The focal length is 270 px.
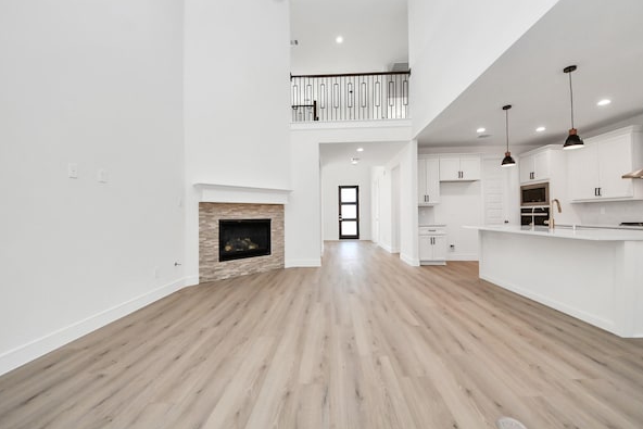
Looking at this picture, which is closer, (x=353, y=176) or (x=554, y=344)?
(x=554, y=344)

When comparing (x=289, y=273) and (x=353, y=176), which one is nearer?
(x=289, y=273)

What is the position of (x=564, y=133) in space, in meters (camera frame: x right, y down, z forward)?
(4.82, -1.62, 5.31)

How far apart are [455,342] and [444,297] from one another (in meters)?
1.32

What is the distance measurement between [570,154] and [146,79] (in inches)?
287

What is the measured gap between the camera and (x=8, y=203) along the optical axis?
1.85 metres

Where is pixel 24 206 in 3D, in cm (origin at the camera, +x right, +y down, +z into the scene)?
(-217, -6, 195)

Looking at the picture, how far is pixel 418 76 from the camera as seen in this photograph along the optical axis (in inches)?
194

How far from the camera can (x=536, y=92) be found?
134 inches

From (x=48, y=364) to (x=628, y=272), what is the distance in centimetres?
467

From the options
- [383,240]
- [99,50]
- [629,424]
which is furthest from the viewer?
[383,240]

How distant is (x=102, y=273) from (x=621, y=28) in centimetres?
509

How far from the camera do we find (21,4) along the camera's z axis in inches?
76.3

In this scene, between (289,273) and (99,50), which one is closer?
(99,50)

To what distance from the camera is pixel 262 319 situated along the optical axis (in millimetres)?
2744

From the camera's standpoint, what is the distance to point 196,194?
4.18m

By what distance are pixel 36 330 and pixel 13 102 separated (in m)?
1.68

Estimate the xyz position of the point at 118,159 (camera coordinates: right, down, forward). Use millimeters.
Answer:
(-2146, -589, 2813)

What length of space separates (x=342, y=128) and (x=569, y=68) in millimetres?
3513

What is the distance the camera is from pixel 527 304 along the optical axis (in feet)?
10.4

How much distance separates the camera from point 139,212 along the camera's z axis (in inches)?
123

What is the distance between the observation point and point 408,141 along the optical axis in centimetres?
556

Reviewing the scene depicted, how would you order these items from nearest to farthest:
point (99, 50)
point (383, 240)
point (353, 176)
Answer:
1. point (99, 50)
2. point (383, 240)
3. point (353, 176)
